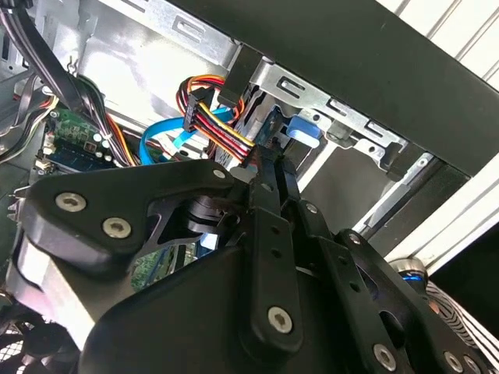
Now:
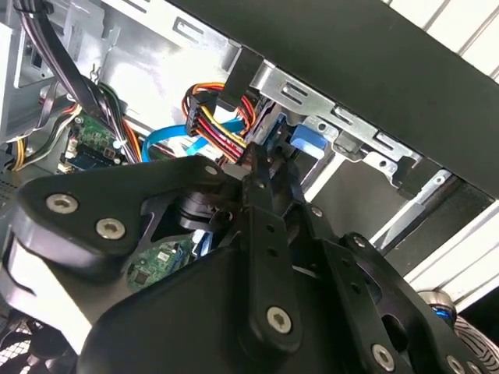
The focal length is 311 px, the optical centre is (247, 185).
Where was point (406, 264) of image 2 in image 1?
[393, 239]
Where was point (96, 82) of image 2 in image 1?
[75, 75]
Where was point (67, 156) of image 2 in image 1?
[45, 152]
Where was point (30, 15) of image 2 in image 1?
[9, 10]
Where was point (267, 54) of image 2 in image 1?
[267, 51]
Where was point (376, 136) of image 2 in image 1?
[368, 125]
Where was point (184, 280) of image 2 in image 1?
on the gripper
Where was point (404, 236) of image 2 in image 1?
[391, 214]
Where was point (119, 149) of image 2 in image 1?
[100, 143]
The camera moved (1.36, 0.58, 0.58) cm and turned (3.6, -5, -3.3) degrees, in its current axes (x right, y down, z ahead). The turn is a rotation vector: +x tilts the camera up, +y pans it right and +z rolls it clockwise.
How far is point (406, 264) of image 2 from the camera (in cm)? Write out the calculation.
Same point in image 1: (393, 239)
Lens distortion: small
Corrected for the turn = (393, 239) rotated by (-3.6, 5, 3.3) degrees = (426, 272)
Disparity in x = 426 - 406 = 20 px
Pixels from centre = 426 - 247 = 179 px
Depth = (focal length · move right - pixels from centre · move ahead) / disparity = (311 · 1.36 - 179 · 0.58) / 20 = (422.96 - 103.82) / 20 = 319.14 / 20 = 16.0 cm
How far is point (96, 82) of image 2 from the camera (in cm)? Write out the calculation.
Same point in image 1: (75, 75)
Lens distortion: small
Corrected for the turn = (75, 75) rotated by (-3.6, 5, 3.3) degrees = (117, 92)
Disparity in x = 117 - 96 = 21 px
Pixels from centre = 117 - 247 = -130 px
Depth = (focal length · move right - pixels from centre · move ahead) / disparity = (311 · 1.36 - (-130) · 0.58) / 21 = (422.96 - (-75.4)) / 21 = 498.36 / 21 = 23.7 cm
